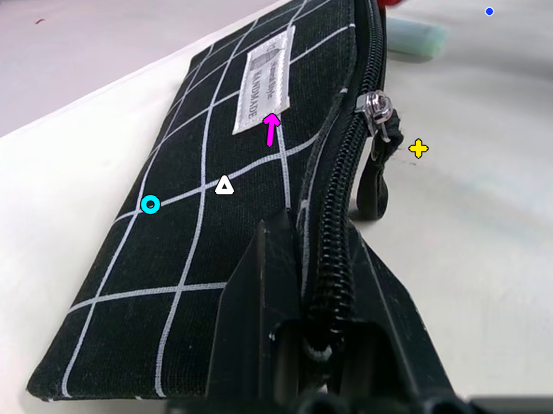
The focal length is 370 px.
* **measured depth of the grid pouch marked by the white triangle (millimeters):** 129
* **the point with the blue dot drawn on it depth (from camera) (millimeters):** 295
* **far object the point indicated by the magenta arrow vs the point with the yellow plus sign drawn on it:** point with the yellow plus sign drawn on it
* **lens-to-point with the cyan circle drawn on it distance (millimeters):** 153
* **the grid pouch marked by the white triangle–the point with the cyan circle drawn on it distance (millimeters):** 42
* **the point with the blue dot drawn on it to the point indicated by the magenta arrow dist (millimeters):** 270
